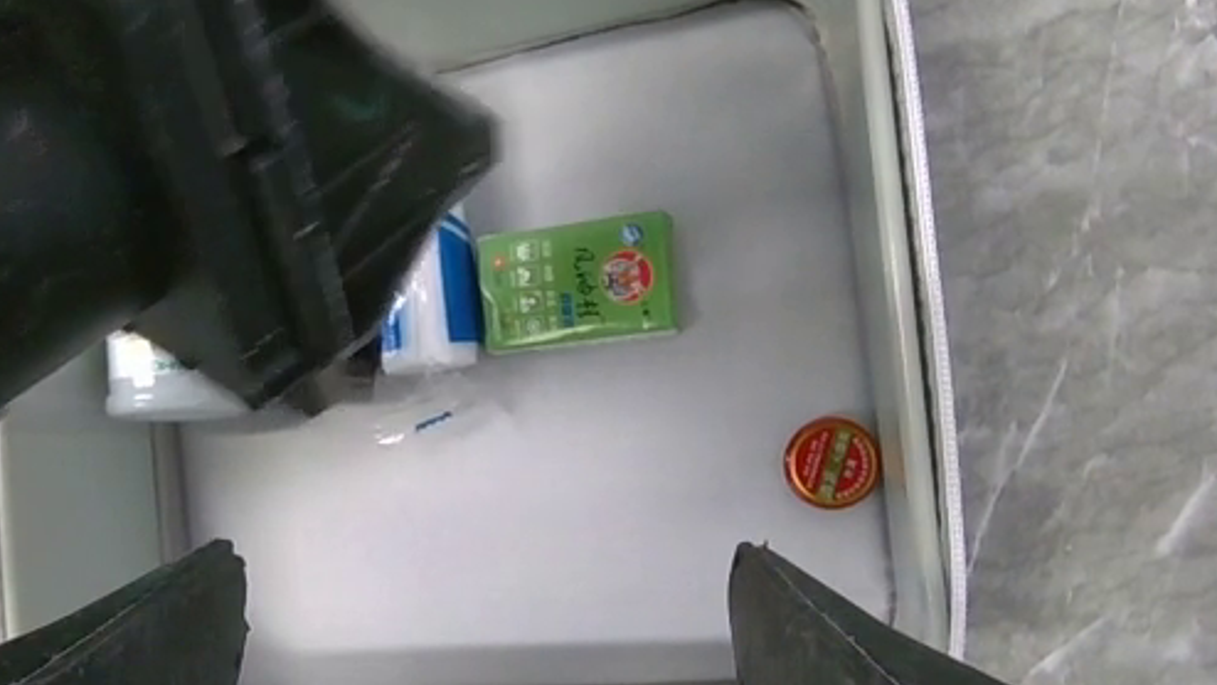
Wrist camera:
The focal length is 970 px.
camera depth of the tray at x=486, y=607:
308 millimetres
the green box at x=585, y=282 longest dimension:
56 millimetres
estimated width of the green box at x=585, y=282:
34 millimetres
